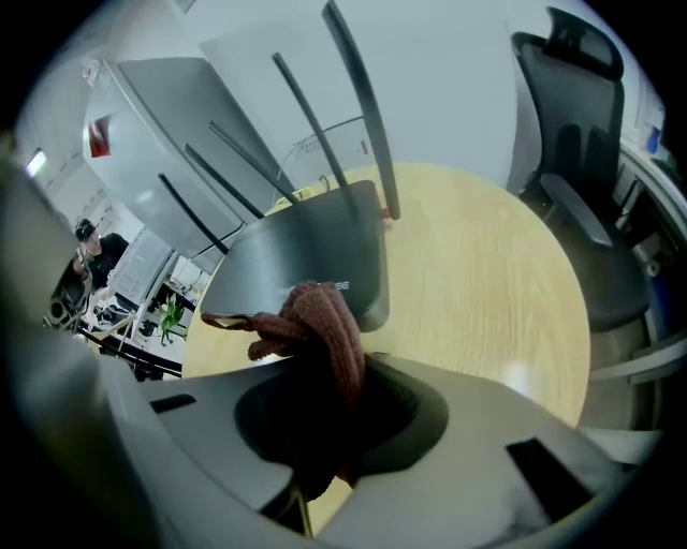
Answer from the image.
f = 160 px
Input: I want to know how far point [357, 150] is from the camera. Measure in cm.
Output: 47.6
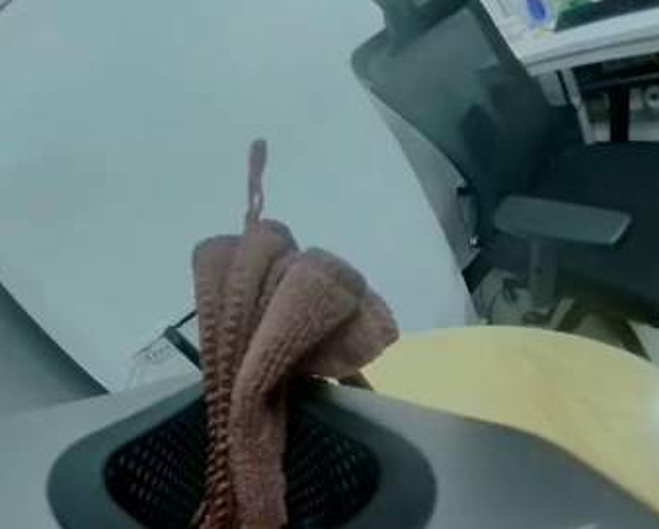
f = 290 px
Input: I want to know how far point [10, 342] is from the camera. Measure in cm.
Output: 44.0
